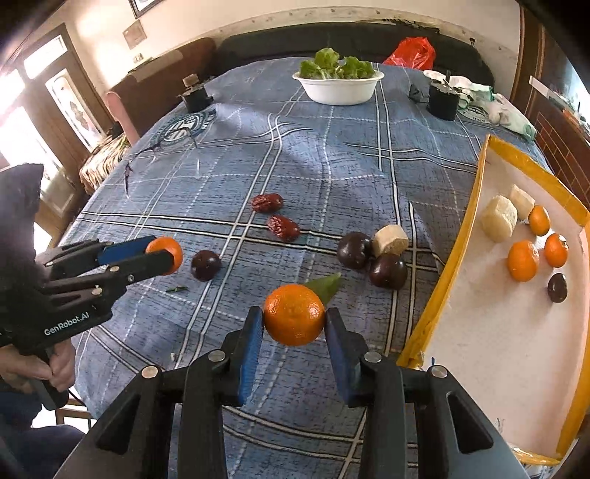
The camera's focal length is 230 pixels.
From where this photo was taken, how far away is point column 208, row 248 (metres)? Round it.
0.21 m.
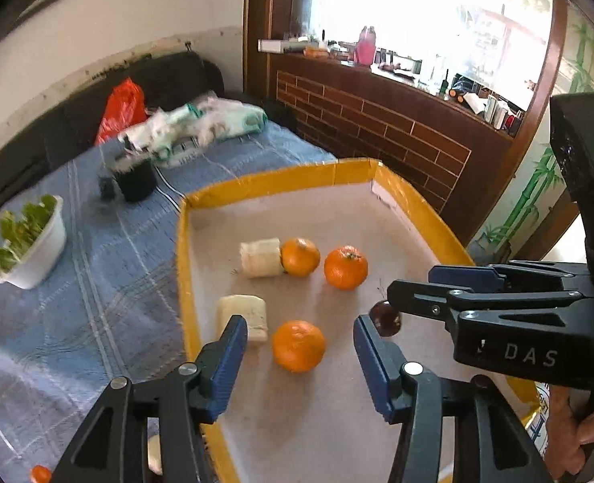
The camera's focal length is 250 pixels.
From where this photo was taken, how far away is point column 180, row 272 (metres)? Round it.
0.17 m.
